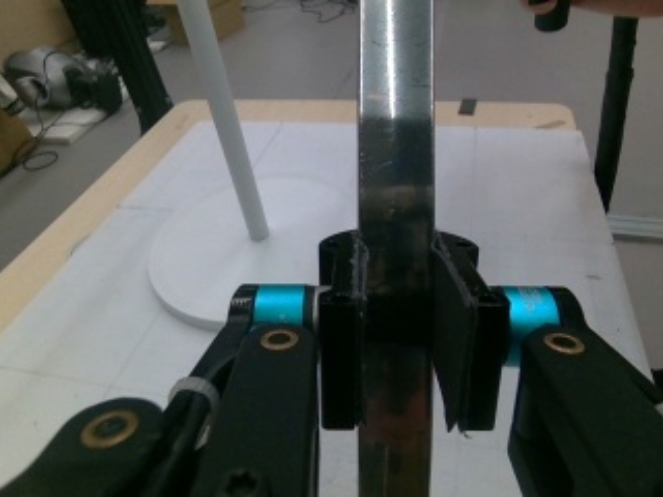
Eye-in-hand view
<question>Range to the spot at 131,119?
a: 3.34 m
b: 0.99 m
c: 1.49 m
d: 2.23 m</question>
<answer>d</answer>
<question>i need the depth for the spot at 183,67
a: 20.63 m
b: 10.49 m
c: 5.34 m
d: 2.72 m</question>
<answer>d</answer>
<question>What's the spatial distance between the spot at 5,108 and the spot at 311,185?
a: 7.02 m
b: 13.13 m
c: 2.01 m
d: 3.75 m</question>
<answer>c</answer>
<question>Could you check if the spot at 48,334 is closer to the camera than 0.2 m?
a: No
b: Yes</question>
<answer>a</answer>
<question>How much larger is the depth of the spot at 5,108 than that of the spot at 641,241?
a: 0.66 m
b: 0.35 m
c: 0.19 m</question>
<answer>a</answer>
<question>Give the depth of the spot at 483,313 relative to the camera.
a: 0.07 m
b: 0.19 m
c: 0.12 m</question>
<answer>a</answer>
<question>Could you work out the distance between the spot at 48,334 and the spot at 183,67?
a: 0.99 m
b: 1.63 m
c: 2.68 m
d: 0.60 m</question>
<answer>c</answer>
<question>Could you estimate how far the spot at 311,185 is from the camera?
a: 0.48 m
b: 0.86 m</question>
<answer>a</answer>
